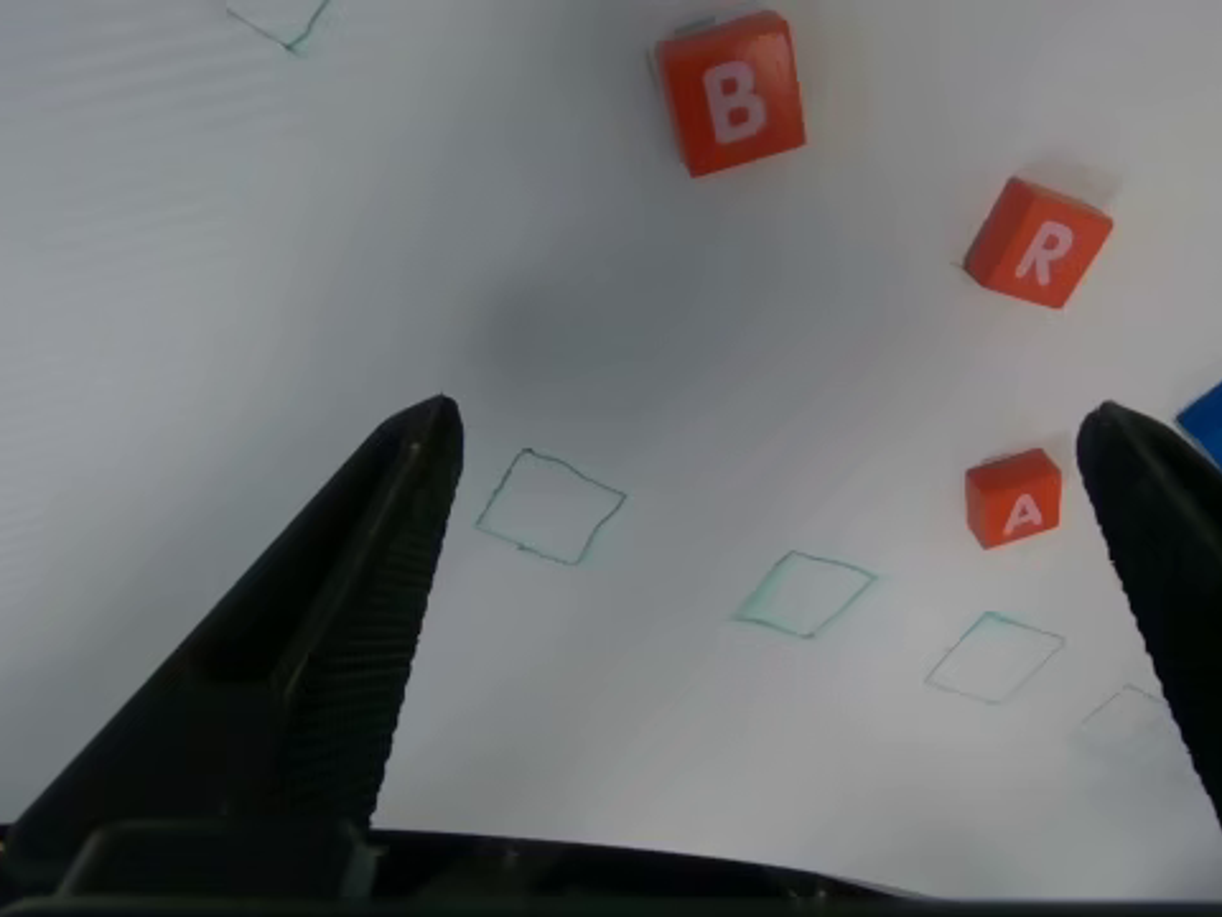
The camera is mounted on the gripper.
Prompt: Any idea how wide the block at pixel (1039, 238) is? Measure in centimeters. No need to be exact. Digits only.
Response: 3

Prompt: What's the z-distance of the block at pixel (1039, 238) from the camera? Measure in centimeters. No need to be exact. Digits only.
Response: 23

